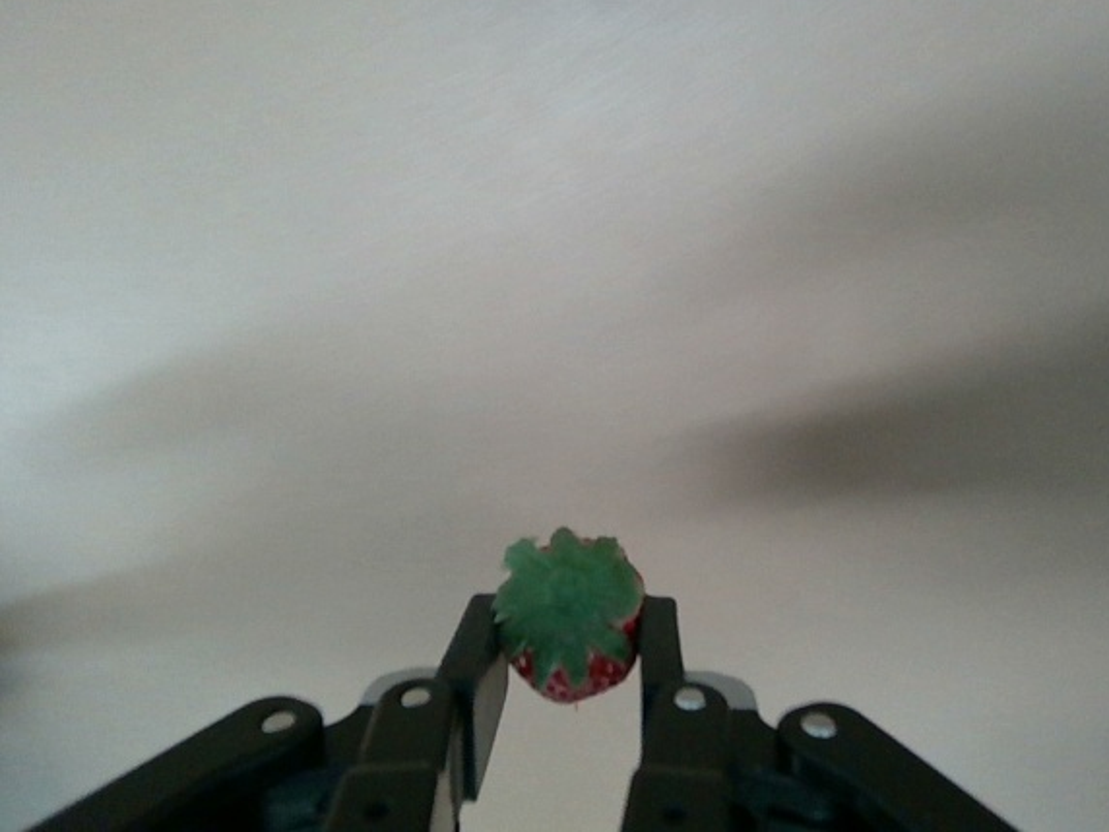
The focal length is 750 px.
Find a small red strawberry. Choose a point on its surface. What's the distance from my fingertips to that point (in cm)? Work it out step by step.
Where the fingertips would meet: pixel (575, 642), depth ≈ 16.4 cm
Small red strawberry: pixel (570, 598), depth ≈ 14.1 cm
Forward = object depth - fingertip depth = 14.1 - 16.4 = -2.3 cm
Right of the fingertips ≈ 0.1 cm
Down from the fingertips ≈ -1.7 cm
Distance = √(forward² + right² + down²) = √((-2.3)² + 0.1² + (-1.7)²) = 2.9 cm
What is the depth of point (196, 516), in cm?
31.8
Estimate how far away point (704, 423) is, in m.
0.248
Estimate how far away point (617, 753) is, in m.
0.301
